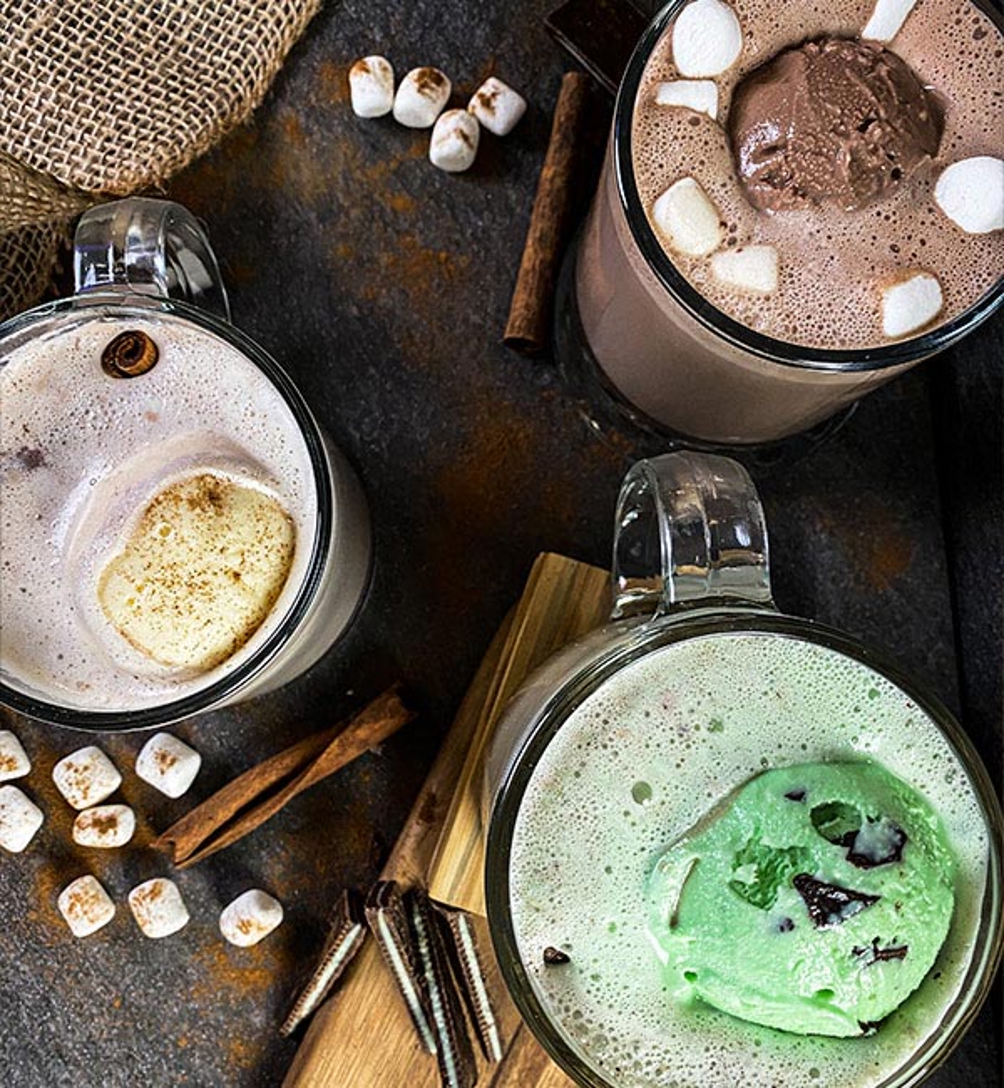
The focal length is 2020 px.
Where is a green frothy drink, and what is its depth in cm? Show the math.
Position in the image: (747, 869)
Opposite edges: (509, 899), (988, 842)
Apparent size = √((988 − 509)² + (899 − 842)²) = 482 px
Physical size ≈ 9.0 cm
Depth = focal length × physical size ÷ apparent size = 2020 × 9.0 ÷ 482 = 37.7 cm
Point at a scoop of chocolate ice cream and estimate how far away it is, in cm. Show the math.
Position in the image: (830, 126)
Opposite edges: (733, 146), (936, 104)
Apparent size = √((936 − 733)² + (146 − 104)²) = 207 px
Physical size ≈ 4.1 cm
Depth = focal length × physical size ÷ apparent size = 2020 × 4.1 ÷ 207 = 40.0 cm
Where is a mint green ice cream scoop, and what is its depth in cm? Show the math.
Position in the image: (807, 899)
Opposite edges: (660, 953), (947, 849)
Apparent size = √((947 − 660)² + (953 − 849)²) = 305 px
Physical size ≈ 5.6 cm
Depth = focal length × physical size ÷ apparent size = 2020 × 5.6 ÷ 305 = 37.1 cm
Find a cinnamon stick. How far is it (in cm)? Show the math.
Position in the image: (549, 223)
Opposite edges: (522, 350), (579, 72)
Apparent size = √((579 − 522)² + (350 − 72)²) = 284 px
Physical size ≈ 6.7 cm
Depth = focal length × physical size ÷ apparent size = 2020 × 6.7 ÷ 284 = 47.7 cm
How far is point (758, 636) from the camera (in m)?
0.381
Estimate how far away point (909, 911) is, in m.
0.370
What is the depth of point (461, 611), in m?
0.482
